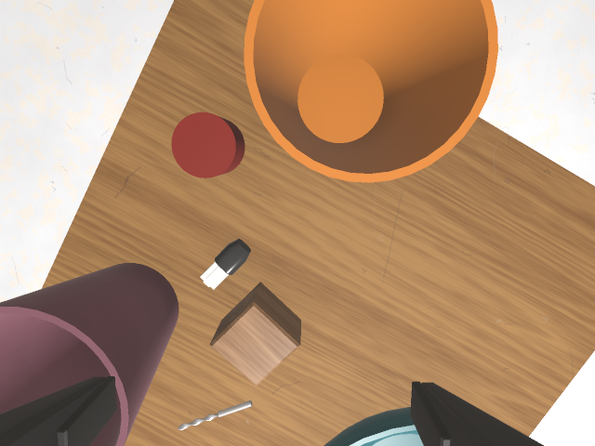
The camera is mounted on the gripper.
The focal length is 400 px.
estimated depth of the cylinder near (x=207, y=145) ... 8 in
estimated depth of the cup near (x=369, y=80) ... 9 in
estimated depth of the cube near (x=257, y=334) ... 9 in
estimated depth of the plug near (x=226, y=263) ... 9 in
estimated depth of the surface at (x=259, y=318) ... 9 in
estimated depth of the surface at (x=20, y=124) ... 10 in
